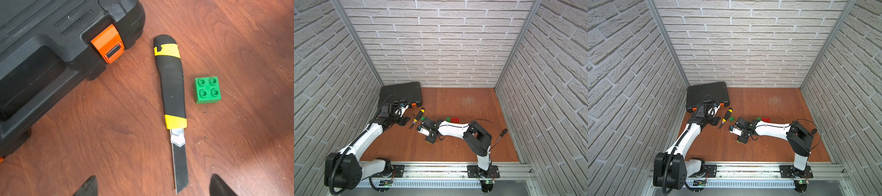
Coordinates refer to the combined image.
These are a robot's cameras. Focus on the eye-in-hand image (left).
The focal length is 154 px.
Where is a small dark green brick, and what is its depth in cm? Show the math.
Pixel: (207, 90)
Edges: (194, 91), (219, 89)
Size in pixels = √((219 - 194)² + (91 - 89)²) = 25 px
Real size ≈ 3.5 cm
Depth = focal length · real size / size in pixels = 154 · 3.5 / 25 = 21.6 cm
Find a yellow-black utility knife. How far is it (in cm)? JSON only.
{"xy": [172, 84], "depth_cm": 22.6}
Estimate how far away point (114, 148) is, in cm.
22.5
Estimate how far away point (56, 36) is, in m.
0.189
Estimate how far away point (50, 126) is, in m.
0.240
